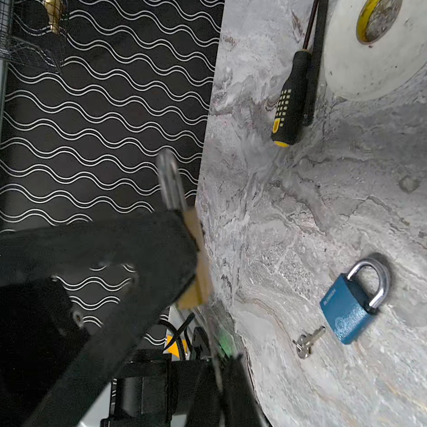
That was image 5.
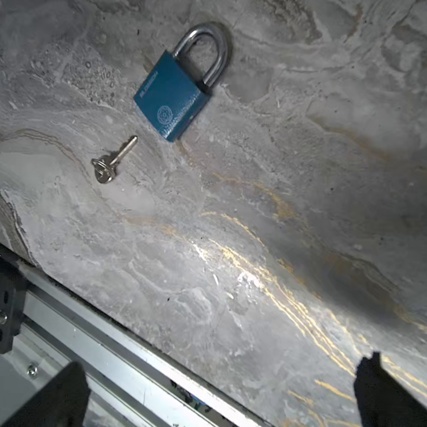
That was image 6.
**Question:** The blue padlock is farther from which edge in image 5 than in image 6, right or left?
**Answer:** left

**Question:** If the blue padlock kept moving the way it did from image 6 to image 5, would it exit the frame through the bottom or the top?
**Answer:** the bottom

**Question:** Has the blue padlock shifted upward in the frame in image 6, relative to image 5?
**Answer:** yes

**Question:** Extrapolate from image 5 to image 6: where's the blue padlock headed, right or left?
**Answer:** left

